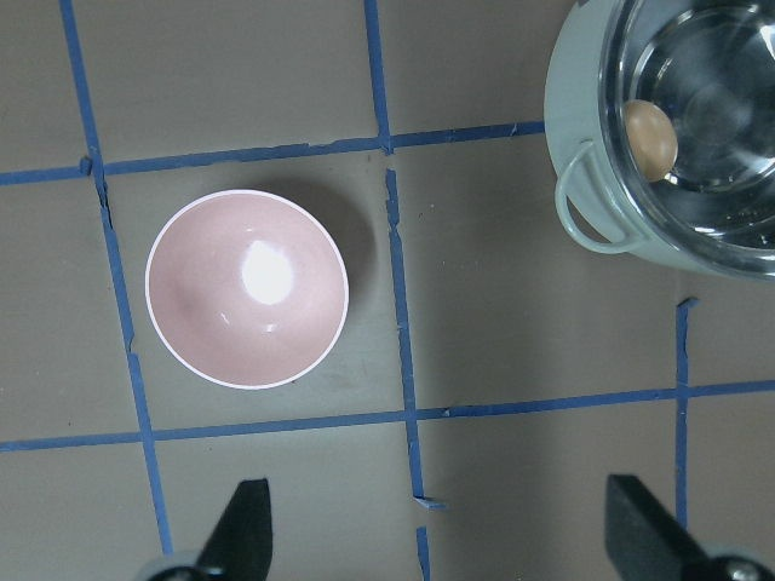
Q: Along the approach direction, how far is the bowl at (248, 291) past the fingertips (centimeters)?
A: Around 31.7 centimeters
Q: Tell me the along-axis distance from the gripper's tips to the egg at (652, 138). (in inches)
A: Around 9.0 inches
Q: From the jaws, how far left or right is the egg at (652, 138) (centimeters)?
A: Right by 15.8 centimeters
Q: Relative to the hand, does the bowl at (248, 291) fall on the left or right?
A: Left
